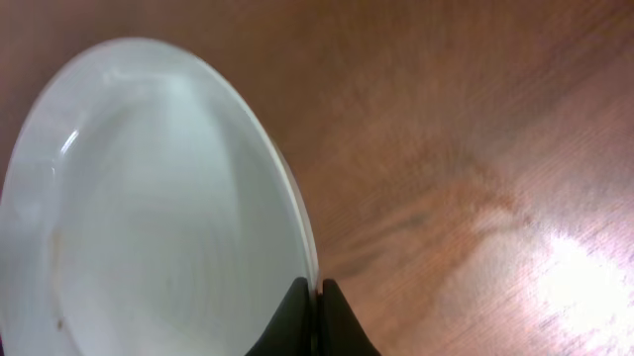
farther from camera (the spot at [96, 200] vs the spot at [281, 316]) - The spot at [96, 200]
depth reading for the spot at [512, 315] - 21.3 cm
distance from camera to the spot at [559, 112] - 21.3 cm
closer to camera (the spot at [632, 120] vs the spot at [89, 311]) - The spot at [89, 311]
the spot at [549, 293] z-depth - 21.1 cm
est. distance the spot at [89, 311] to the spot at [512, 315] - 25.1 cm
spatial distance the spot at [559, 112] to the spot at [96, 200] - 28.3 cm
